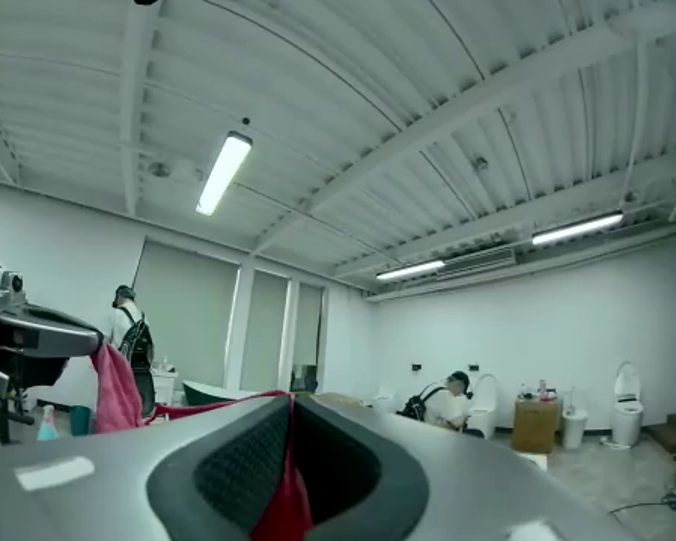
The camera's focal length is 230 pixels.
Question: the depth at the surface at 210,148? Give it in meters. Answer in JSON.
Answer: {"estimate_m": 1.77}

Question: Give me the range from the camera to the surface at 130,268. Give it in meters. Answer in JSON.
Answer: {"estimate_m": 2.32}

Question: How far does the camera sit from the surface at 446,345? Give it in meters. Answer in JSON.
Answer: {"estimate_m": 4.27}

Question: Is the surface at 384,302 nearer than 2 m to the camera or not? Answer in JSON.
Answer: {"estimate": false}

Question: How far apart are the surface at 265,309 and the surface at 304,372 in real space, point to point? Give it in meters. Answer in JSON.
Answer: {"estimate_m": 1.52}

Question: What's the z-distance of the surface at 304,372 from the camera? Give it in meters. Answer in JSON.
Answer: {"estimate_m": 4.21}

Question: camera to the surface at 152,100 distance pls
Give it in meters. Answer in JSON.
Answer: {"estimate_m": 1.17}

